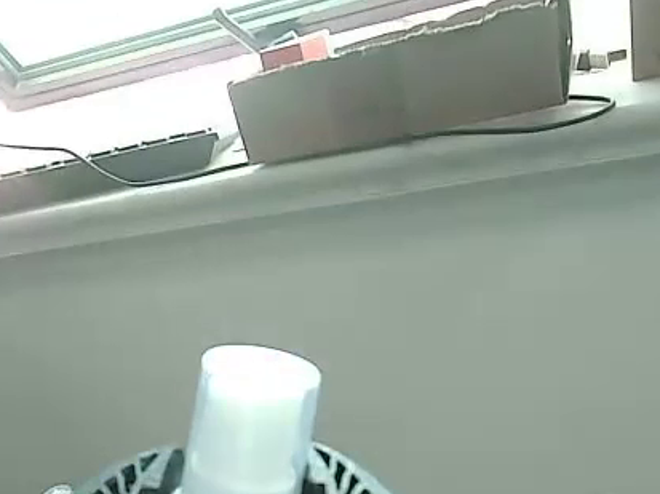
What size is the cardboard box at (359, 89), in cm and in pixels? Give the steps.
Actual span ≈ 18.0 cm
Edges: (237, 118), (572, 41)
Span in the image = √((572 - 237)² + (118 - 41)²) = 344 px
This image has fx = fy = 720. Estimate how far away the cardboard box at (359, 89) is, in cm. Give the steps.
Depth = focal length × actual span / span in the image = 720 × 18.0 / 344 = 37.7 cm
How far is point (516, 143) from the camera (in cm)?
37.3
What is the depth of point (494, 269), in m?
0.44
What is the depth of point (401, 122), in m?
0.39
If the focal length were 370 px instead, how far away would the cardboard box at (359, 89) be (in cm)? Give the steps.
Depth = focal length × actual span / span in the image = 370 × 18.0 / 344 = 19.4 cm
